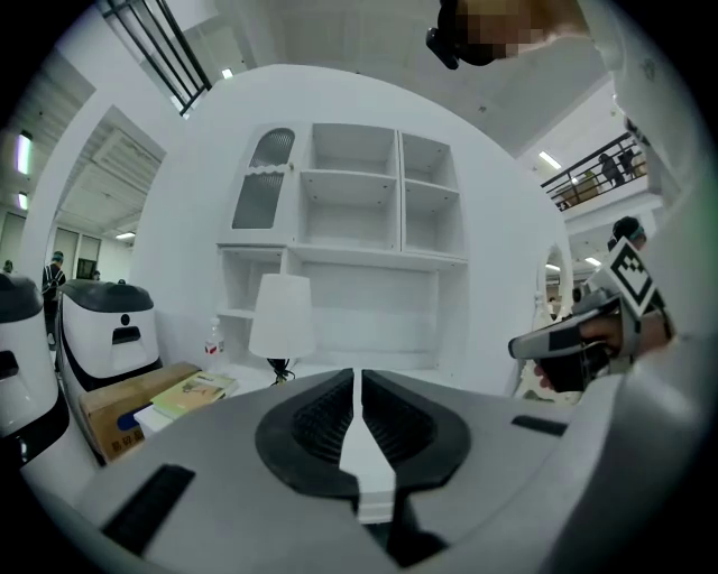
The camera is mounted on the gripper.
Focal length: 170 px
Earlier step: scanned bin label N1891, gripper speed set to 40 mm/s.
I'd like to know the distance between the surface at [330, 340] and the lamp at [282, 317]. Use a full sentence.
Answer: The Euclidean distance from the surface at [330, 340] to the lamp at [282, 317] measures 50.3 cm.
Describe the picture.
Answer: A fisheye view past a gripper shows a white shelving unit with a lamp and a bottle in front of it, a cardboard box and white and black machines to the left, and a person's hand holding a device on the right.
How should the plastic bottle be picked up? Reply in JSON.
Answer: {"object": "plastic bottle", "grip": "around the body", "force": "gentle", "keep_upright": true}
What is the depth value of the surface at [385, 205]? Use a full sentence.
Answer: The distance from the camera to the surface at [385, 205] comes out to 80.4 cm.
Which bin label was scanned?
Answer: The scanned bin label was N1891.
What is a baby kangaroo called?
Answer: A joey
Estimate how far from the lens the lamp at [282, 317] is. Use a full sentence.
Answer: Measured from the camera, the lamp at [282, 317] is 33.1 cm away.
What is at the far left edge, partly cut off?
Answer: A white and black machine
